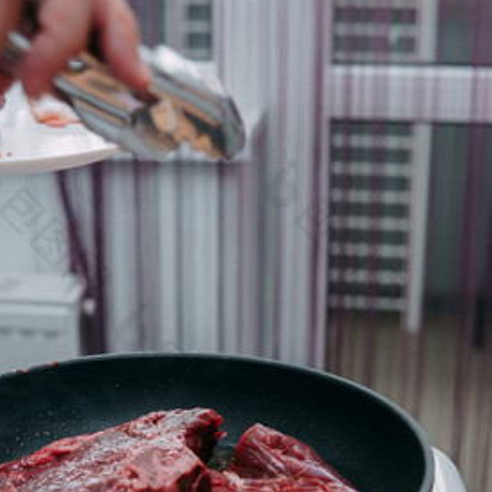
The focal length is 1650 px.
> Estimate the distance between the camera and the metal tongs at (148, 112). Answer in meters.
Relative to the camera, the metal tongs at (148, 112) sit at a depth of 0.84 m.
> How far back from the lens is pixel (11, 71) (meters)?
From the viewpoint of this photo, pixel (11, 71) is 0.80 m away.
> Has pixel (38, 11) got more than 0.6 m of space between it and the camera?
yes
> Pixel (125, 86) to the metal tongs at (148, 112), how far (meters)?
The actual distance between pixel (125, 86) and the metal tongs at (148, 112) is close to 0.03 m.
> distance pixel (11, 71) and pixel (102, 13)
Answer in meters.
Going straight from pixel (11, 71) to pixel (102, 13) covers 0.05 m.
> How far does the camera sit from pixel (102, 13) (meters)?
The range from the camera to pixel (102, 13) is 0.78 m.
